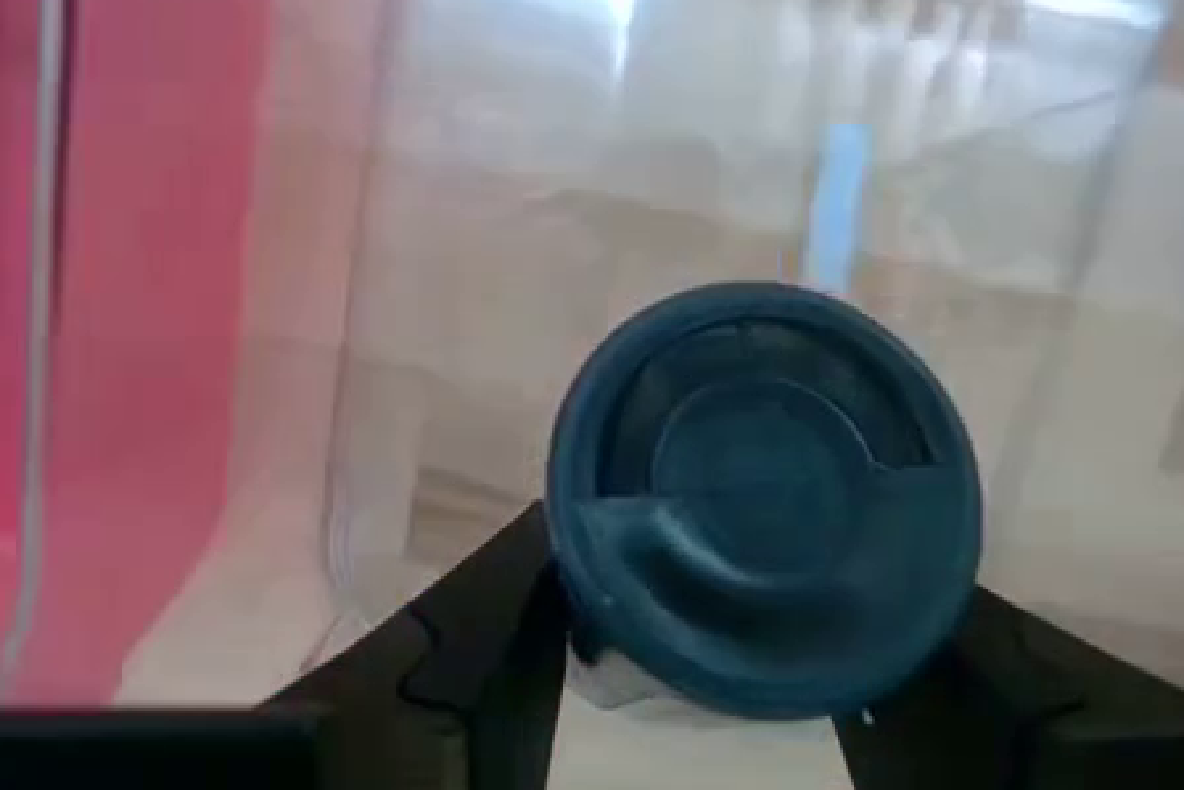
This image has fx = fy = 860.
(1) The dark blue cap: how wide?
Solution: 4 cm
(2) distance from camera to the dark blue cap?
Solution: 8 cm
